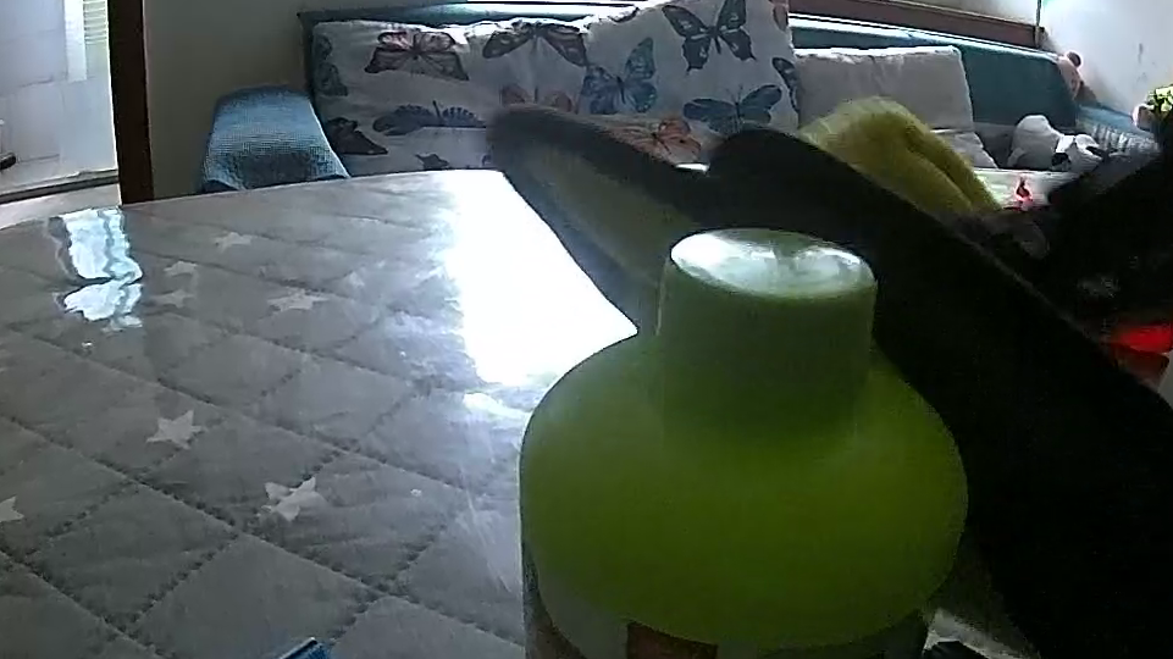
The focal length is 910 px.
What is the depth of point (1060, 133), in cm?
234.3
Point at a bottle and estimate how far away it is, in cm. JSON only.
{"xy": [741, 500], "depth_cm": 10.4}
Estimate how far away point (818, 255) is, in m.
0.108
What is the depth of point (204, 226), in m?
0.481
